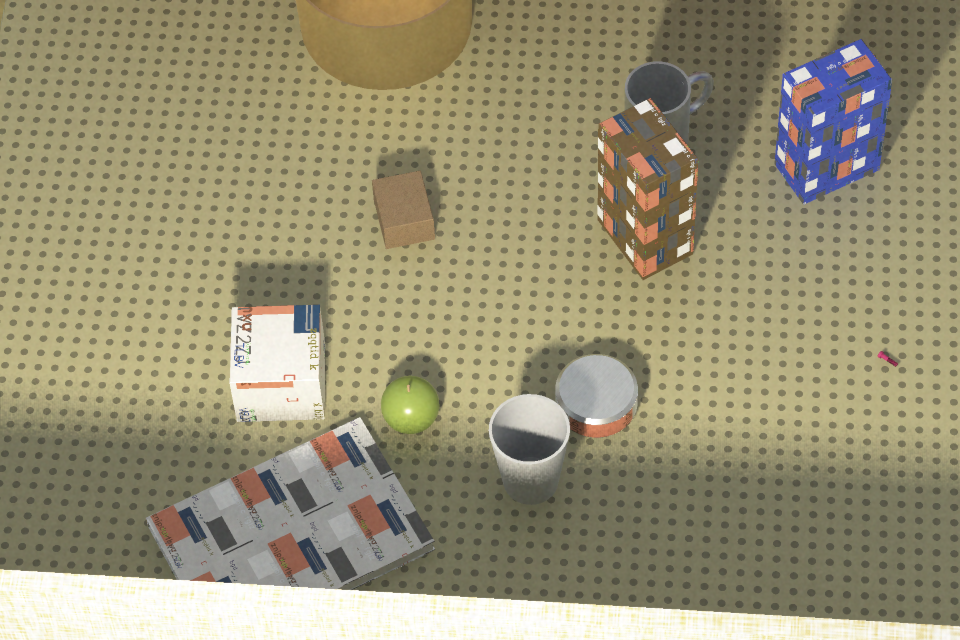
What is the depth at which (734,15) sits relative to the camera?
11.130 ft

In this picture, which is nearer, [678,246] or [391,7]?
[678,246]

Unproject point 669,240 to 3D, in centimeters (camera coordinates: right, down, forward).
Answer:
(19.9, -8.4, 316.9)

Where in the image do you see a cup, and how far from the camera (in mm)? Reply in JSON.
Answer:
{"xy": [529, 446], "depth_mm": 3074}

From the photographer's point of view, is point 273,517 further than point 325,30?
No

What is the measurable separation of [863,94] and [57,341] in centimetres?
88.6

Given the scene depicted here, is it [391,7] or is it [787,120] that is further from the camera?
[391,7]

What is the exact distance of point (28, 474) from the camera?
309.9 centimetres

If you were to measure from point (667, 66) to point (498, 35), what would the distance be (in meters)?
0.23

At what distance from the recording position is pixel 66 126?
3.34 metres

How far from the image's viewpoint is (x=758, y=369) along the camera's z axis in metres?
3.14

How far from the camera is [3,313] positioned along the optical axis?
10.519 ft

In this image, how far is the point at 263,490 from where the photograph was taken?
306.0 cm

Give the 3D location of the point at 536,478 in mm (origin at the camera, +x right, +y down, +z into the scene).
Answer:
(56, 158, 3003)

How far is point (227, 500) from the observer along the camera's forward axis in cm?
305.5

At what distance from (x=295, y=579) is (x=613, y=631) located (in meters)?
0.48

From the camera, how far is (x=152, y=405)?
3.14 meters

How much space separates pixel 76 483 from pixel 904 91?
100.7cm
